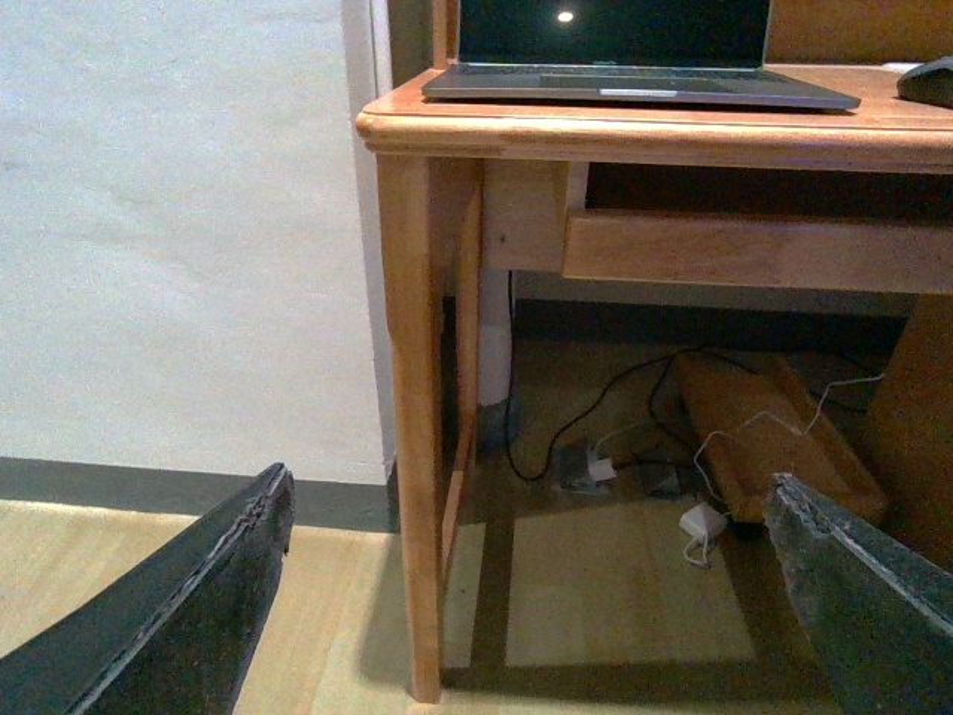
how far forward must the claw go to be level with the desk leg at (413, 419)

35.5 cm

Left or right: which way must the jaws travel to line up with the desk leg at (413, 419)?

Left

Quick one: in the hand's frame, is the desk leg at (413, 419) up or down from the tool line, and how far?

23.4 cm down

